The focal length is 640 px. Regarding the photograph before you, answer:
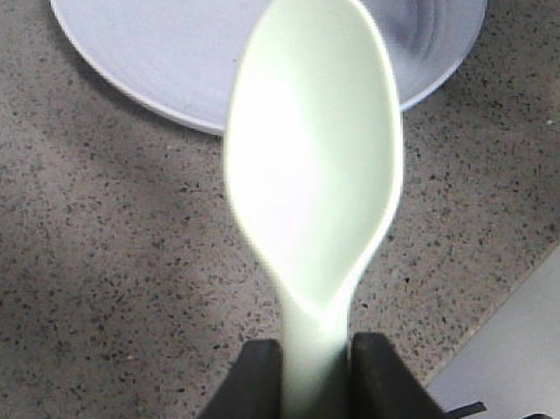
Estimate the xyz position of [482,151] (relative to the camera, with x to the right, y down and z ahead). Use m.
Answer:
(0.102, -0.029, 0.318)

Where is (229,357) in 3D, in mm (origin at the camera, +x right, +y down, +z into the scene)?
(-21, 61, 262)

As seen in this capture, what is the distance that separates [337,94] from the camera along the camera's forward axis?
0.126 meters

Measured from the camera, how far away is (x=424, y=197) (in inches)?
11.96

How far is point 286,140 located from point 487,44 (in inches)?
10.28

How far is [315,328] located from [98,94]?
0.240m

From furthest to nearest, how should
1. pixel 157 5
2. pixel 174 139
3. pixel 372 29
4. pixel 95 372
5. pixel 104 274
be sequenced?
1. pixel 157 5
2. pixel 174 139
3. pixel 104 274
4. pixel 95 372
5. pixel 372 29

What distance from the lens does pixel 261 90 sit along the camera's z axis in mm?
126

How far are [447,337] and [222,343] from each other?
0.096 metres

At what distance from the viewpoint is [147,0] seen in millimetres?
342

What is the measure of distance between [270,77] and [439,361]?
181mm

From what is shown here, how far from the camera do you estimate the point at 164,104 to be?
30.1 cm

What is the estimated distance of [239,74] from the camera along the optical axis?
0.127 m

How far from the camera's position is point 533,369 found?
116.4cm

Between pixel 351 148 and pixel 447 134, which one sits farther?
pixel 447 134

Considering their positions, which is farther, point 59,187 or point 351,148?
point 59,187

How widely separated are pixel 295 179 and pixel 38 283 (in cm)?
18.3

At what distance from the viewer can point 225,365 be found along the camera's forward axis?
0.854 feet

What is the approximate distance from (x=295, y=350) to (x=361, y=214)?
0.030 m

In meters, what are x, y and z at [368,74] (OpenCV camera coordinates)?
(0.017, -0.026, 0.124)

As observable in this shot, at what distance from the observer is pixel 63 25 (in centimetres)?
31.2

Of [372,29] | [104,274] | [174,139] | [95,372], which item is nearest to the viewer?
[372,29]

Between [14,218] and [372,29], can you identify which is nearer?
[372,29]
